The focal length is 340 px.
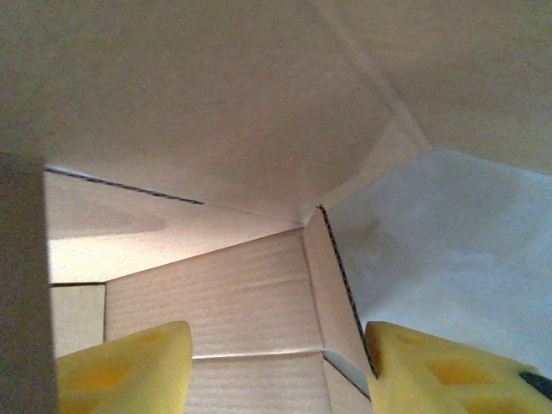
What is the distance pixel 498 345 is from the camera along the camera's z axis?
0.100m

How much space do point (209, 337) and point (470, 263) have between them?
0.380 ft

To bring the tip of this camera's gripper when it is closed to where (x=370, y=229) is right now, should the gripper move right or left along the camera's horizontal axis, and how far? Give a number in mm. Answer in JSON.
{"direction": "right", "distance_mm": 34}

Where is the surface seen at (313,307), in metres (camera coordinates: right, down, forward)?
(0.015, 0.038, 0.134)

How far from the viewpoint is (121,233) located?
11.4 cm

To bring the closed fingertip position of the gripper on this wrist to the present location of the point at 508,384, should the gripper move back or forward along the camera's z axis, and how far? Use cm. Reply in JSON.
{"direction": "back", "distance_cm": 3.3}

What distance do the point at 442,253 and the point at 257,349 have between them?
0.280 feet

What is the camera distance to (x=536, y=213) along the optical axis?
0.320ft

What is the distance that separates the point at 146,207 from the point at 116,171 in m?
0.023

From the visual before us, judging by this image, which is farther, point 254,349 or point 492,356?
point 254,349

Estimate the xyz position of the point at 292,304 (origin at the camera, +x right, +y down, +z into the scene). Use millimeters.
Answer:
(7, 38, 139)

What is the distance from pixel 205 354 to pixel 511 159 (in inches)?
5.72

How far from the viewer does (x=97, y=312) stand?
0.201m

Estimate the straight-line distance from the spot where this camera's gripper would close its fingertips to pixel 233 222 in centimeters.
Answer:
4.7

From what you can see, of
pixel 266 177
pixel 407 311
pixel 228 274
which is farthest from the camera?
pixel 228 274

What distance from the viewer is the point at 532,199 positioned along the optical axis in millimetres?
98

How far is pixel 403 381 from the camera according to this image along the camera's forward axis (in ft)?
0.223

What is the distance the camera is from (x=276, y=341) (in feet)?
0.464

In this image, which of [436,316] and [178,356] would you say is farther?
[436,316]

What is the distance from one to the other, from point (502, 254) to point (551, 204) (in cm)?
1.9

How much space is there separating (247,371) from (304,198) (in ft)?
0.277

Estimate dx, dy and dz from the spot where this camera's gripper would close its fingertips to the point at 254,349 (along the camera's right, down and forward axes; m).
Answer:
(-0.010, 0.025, 0.053)

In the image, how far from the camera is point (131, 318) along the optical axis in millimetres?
191

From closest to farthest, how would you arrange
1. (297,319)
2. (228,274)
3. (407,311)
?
(407,311) < (297,319) < (228,274)

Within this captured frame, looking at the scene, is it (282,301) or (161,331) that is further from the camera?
(282,301)

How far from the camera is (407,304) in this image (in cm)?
11.5

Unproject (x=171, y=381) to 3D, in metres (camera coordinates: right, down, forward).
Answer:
(-0.024, 0.039, 0.076)
